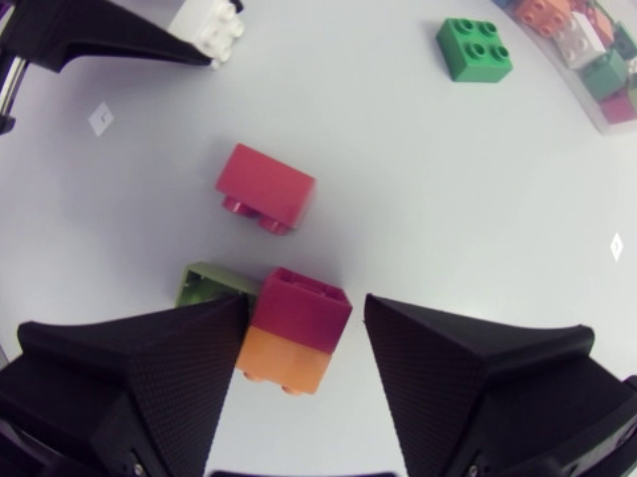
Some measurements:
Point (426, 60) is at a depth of 13.3 cm.
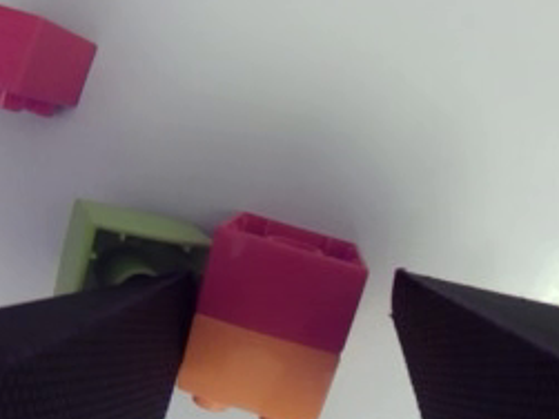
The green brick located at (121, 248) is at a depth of 10.6 cm.
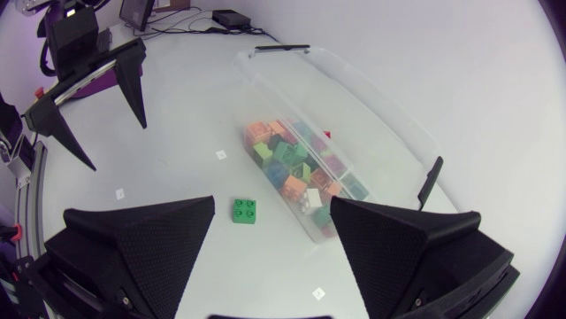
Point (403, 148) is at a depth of 26.6 cm.
